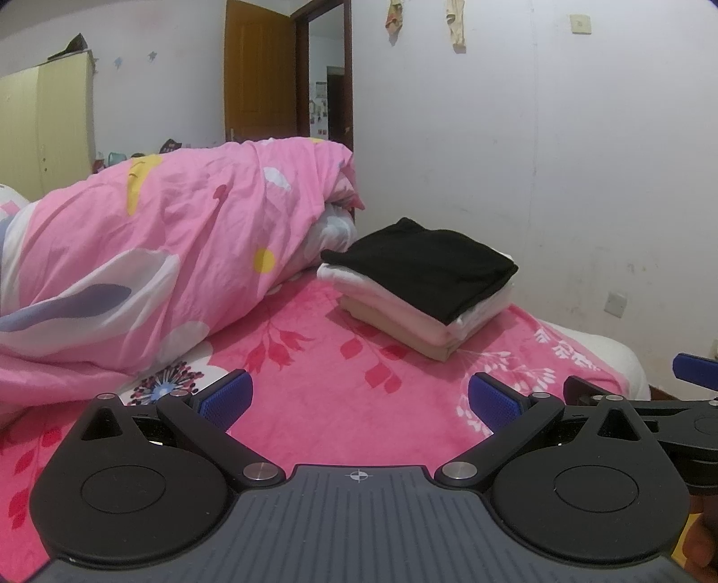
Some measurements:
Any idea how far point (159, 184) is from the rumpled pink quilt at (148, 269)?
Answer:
147mm
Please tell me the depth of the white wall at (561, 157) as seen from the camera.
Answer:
959mm
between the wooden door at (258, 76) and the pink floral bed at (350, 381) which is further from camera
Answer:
the wooden door
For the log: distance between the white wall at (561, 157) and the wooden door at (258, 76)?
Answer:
1836mm
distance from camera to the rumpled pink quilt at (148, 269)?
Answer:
404mm
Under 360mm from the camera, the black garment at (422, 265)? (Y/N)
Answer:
N
